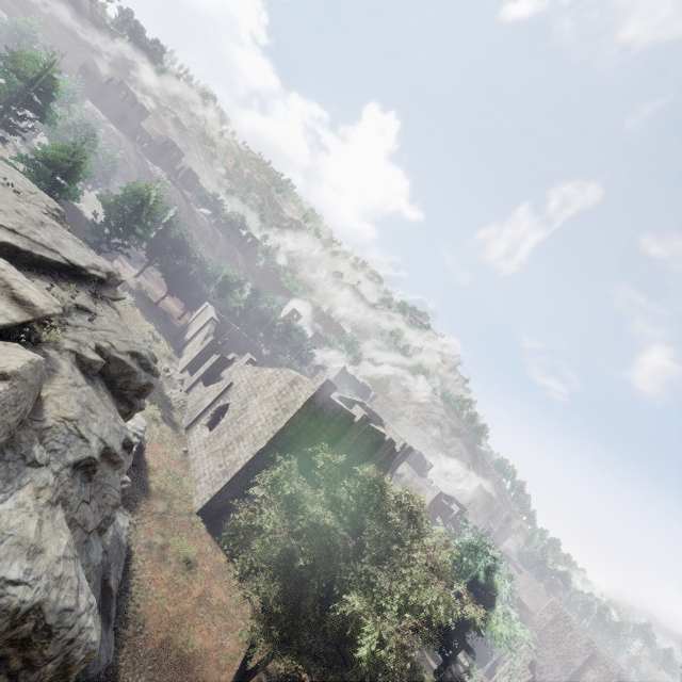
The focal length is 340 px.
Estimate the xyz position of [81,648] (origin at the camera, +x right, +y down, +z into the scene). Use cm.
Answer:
(-347, 412, 457)

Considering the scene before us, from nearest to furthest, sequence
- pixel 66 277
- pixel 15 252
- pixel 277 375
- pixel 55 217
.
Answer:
pixel 15 252 → pixel 66 277 → pixel 55 217 → pixel 277 375

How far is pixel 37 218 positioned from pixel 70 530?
9089mm

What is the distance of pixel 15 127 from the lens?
95.4 ft

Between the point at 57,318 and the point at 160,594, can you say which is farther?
the point at 160,594

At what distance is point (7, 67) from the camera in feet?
89.8

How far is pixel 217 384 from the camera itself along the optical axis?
32250 mm

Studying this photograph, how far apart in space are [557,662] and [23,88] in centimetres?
8726

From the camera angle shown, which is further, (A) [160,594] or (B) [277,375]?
(B) [277,375]

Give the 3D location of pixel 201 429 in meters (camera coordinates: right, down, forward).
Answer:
(-11.93, 7.64, 29.27)

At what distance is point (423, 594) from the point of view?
12461mm

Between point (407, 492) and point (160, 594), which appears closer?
point (160, 594)

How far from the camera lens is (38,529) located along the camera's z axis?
14.4ft

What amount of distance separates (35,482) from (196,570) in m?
18.3

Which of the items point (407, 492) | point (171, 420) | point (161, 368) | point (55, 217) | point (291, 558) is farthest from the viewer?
point (161, 368)

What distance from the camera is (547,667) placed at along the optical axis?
47250 millimetres

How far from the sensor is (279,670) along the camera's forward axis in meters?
18.4

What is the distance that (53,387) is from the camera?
20.3 ft

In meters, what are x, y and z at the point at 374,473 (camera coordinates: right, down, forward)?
(1.55, 6.12, 15.74)

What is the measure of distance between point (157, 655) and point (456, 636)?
21.6 metres

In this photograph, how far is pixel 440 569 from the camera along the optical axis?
560 inches

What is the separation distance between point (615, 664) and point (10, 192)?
82.6 metres

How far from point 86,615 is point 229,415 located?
24.3m
